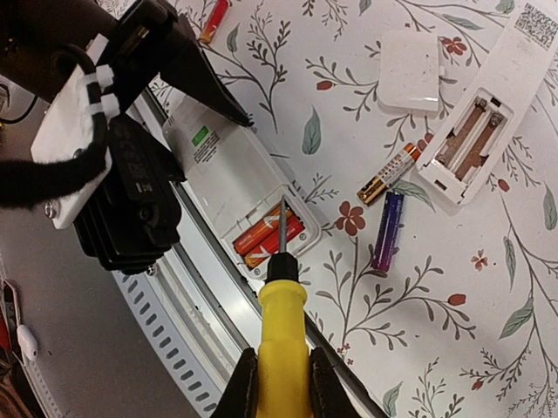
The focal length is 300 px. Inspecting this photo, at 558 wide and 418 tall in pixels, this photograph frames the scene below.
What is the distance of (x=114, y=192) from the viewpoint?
0.079 meters

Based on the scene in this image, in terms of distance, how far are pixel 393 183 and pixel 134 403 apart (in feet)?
1.006

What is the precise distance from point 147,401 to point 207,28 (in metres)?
0.340

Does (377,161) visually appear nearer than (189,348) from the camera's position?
Yes

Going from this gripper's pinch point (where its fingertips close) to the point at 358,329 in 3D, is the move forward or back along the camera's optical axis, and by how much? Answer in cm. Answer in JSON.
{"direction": "forward", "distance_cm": 7.0}

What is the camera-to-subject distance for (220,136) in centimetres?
18.5

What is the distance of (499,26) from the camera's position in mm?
135

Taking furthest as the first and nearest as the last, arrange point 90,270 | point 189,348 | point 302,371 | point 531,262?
point 90,270
point 189,348
point 531,262
point 302,371

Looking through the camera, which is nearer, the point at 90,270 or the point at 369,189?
the point at 369,189

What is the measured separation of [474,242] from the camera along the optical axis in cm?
14.2

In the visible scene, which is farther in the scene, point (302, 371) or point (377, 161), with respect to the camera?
point (377, 161)

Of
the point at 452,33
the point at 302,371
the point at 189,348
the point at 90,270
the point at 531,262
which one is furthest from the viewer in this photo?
the point at 90,270

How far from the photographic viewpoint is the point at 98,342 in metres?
0.251

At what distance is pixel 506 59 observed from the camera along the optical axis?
11.8cm

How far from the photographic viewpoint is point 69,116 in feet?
0.257

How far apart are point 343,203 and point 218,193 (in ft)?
0.252

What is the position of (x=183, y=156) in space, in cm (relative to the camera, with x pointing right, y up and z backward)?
(-6.7, 3.5, -19.7)

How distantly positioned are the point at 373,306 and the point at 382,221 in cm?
5.0

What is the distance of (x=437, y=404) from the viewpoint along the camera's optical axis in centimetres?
14.0

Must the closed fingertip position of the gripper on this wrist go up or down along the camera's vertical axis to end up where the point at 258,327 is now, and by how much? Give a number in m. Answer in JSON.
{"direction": "down", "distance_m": 0.028}

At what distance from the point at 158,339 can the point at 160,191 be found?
0.601 feet

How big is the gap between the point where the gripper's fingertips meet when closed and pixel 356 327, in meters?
0.085

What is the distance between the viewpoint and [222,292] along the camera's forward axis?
0.649ft

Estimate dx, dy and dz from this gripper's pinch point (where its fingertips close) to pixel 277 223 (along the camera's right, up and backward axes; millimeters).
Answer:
(-3, 43, -76)

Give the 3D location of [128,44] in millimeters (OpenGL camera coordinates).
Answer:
(-66, 70, -104)

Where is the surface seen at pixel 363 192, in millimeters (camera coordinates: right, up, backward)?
(45, 8, -160)

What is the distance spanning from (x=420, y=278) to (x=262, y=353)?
0.109m
